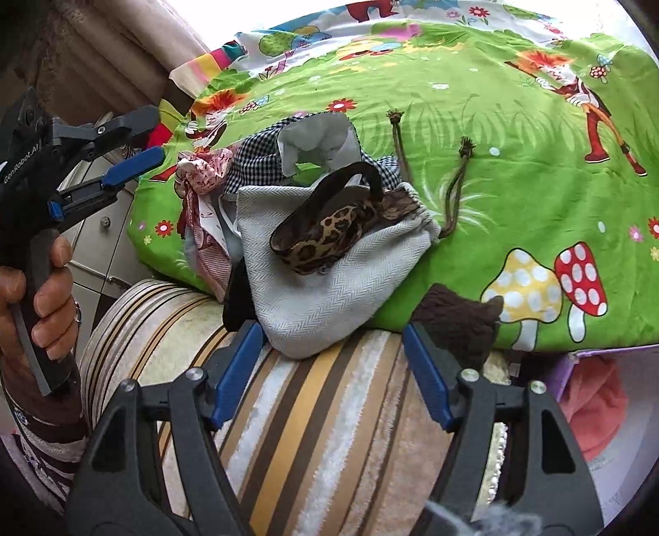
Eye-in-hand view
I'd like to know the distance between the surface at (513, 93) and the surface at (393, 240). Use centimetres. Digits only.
25.6

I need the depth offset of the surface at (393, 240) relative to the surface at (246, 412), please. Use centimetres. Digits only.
3.8

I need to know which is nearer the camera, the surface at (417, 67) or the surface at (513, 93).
surface at (513, 93)

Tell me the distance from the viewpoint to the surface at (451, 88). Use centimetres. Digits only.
22.8

